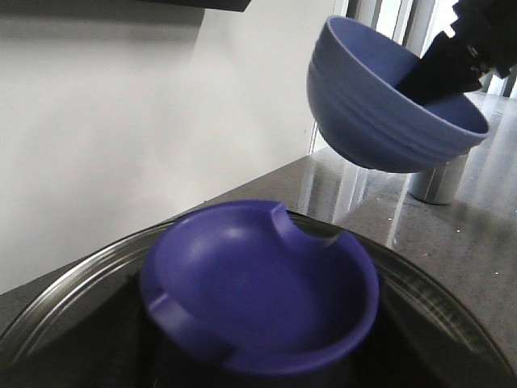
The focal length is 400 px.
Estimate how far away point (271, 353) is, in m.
0.075
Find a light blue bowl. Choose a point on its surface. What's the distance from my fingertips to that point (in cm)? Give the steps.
Where the fingertips would meet: at (257, 291), depth ≈ 11.6 cm
Light blue bowl: at (381, 131), depth ≈ 25.8 cm
Forward = object depth − fingertip depth = 25.8 − 11.6 = 14.2 cm
Right of the fingertips ≈ 8.0 cm
Down from the fingertips ≈ -6.3 cm
Distance = √(forward² + right² + down²) = √(14.2² + 8.0² + (-6.3)²) = 17.5 cm
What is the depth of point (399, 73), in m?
0.371
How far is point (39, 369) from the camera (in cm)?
6.5
